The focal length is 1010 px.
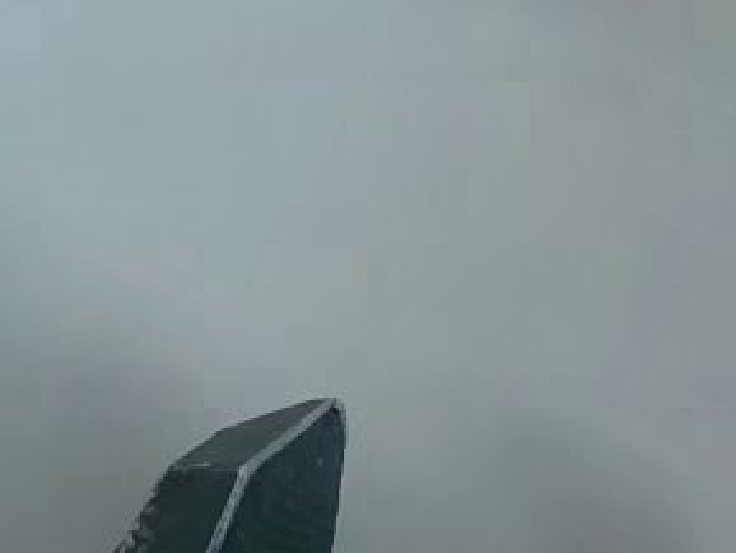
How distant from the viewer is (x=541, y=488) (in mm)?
139

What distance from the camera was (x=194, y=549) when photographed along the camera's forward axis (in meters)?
0.07

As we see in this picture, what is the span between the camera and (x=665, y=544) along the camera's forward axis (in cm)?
13.3

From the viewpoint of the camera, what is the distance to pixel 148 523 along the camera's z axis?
72mm

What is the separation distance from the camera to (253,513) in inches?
2.95

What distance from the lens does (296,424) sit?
0.295 feet

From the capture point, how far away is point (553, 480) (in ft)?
0.46

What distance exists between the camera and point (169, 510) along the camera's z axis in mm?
73
